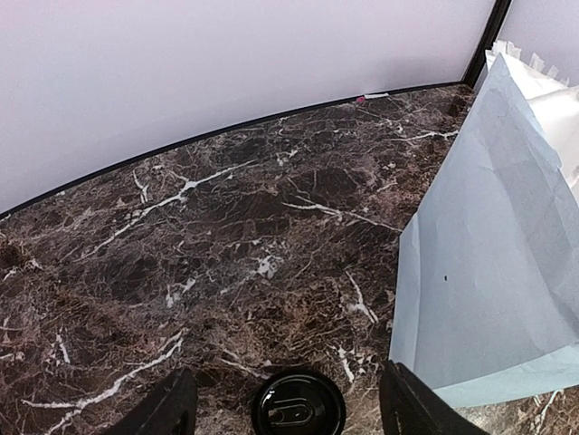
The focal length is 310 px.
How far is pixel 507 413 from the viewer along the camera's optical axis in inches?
9.99

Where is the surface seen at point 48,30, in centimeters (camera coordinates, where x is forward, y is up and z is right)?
(25.4, 22.9, -28.4)

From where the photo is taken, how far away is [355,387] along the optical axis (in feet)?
0.927

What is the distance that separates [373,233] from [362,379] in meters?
0.185

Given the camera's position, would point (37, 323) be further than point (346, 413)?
Yes

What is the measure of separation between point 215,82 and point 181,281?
30.2 cm

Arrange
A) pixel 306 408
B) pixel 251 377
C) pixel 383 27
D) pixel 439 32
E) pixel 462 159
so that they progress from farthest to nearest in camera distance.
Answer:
pixel 439 32 > pixel 383 27 > pixel 251 377 > pixel 306 408 > pixel 462 159

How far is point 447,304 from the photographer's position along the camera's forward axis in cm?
20.3

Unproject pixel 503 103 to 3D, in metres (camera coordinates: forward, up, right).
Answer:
(0.164, 0.078, 0.151)

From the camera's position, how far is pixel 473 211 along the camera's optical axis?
0.640 feet

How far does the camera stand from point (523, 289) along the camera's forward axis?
0.121 m

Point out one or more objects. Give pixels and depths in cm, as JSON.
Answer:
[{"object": "round black plastic lid", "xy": [298, 405], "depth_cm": 26.4}, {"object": "tall white paper bag", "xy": [488, 254], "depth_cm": 16.3}]

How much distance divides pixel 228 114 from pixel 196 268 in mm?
281

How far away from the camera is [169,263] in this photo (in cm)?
35.1

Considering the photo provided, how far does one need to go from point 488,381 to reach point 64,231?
0.487 m

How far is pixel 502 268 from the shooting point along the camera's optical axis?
144 mm

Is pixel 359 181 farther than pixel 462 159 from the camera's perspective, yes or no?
Yes

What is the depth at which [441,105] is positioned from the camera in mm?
596
